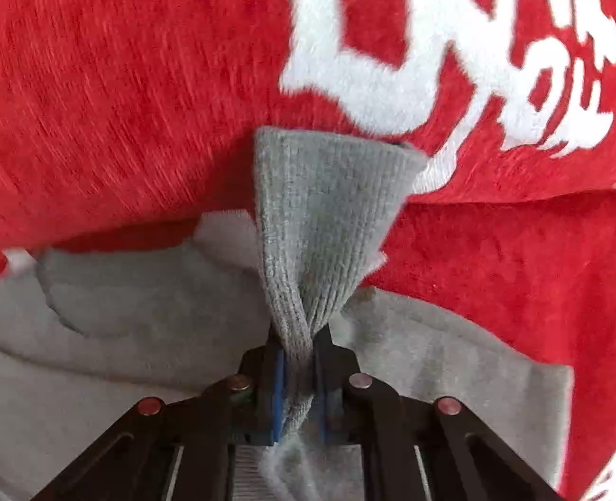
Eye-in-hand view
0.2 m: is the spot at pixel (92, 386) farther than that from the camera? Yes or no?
No
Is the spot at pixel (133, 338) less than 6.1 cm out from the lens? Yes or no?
No
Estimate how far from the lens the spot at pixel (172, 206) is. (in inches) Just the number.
4.7
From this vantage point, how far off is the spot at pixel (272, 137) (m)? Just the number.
0.090
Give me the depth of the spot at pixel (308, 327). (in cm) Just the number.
10.6
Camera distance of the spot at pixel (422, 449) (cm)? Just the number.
6.6
